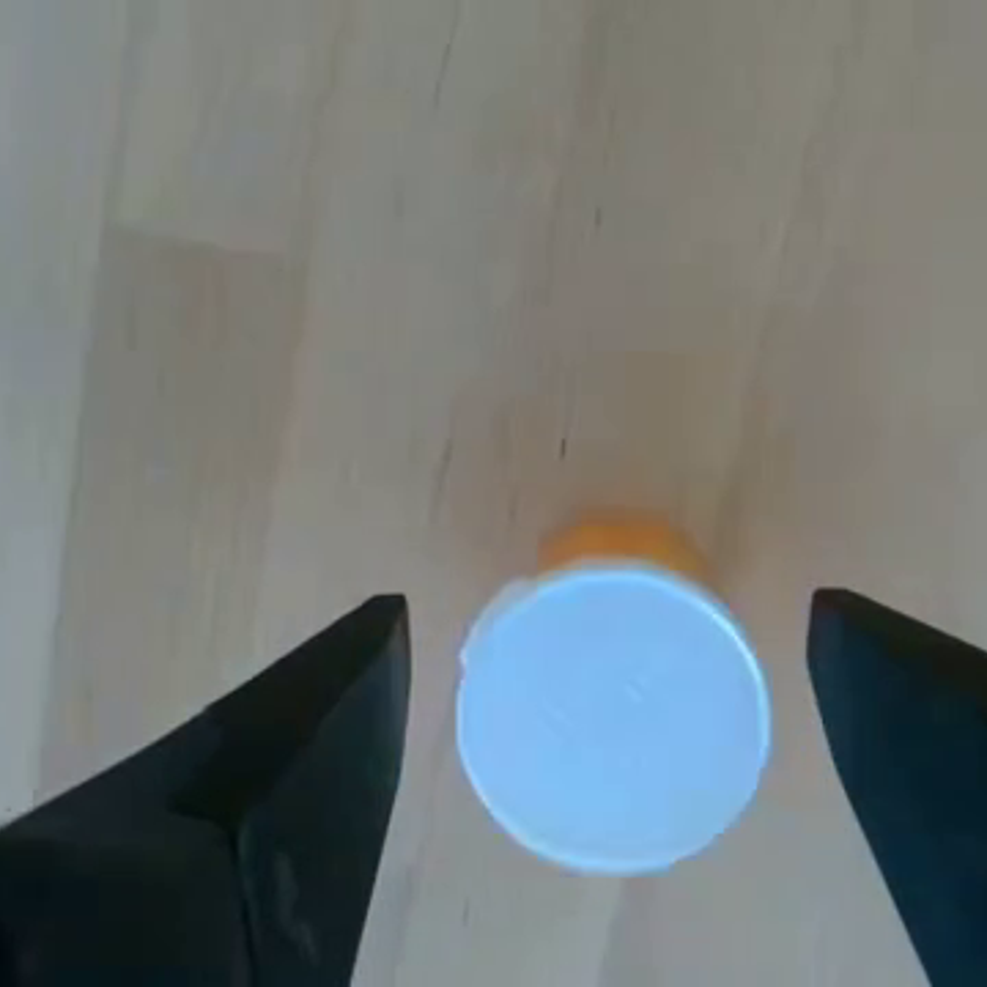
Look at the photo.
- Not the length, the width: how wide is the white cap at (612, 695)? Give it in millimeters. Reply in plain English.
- The real width of the white cap at (612, 695) is roughly 45 millimeters.
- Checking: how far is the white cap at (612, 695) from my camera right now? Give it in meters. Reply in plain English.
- The white cap at (612, 695) has a depth from the camera of 0.129 meters.
